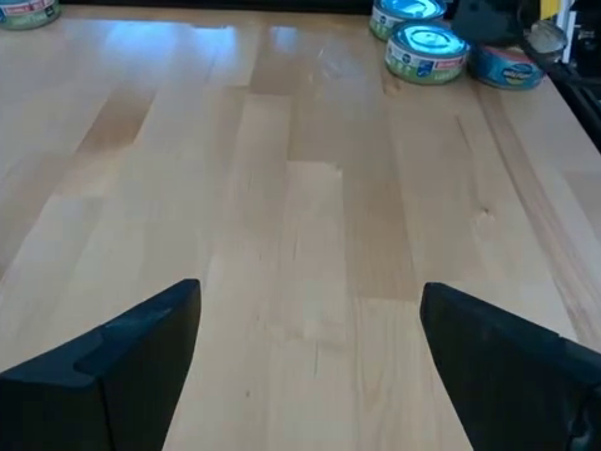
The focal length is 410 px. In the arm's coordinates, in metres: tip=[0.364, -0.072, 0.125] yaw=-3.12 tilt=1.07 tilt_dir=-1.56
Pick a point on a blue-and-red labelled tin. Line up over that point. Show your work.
Blue-and-red labelled tin: at (501, 67)
Where the gripper would land: (281, 437)
Error right in the picture ≈ 0.232 m
Error up in the picture ≈ 0.336 m
Picture right, in the arm's axes = (cos(yaw), sin(yaw)) = (cos(-3.12), sin(-3.12)) = (-1.000, -0.022)
Picture up, in the arm's axes = (-sin(yaw), cos(yaw)) = (0.022, -1.000)
Move = error right × picture right + error up × picture up = 0.232 × (-1.000, -0.022) + 0.336 × (0.022, -1.000) = (-0.225, -0.341) m
Target = tip + move = (0.364, -0.072) + (-0.225, -0.341) = (0.139, -0.413) m
Length of the move = √((-0.225)² + (-0.341)²) = 0.409 m
Lined up already (within 0.02 m)? 0.409 ≥ 0.02, so no
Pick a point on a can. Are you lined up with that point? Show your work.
Can: at (426, 50)
Where the gripper would land: (281, 437)
Error right in the picture ≈ 0.153 m
Error up in the picture ≈ 0.344 m
Picture right, in the arm's axes = (cos(yaw), sin(yaw)) = (cos(-3.12), sin(-3.12)) = (-1.000, -0.022)
Picture up, in the arm's axes = (-sin(yaw), cos(yaw)) = (0.022, -1.000)
Move = error right × picture right + error up × picture up = 0.153 × (-1.000, -0.022) + 0.344 × (0.022, -1.000) = (-0.145, -0.347) m
Target = tip + move = (0.364, -0.072) + (-0.145, -0.347) = (0.219, -0.419) m
Length of the move = √((-0.145)² + (-0.347)²) = 0.376 m
Lined up (within 0.02 m)? 0.376 ≥ 0.02, so no
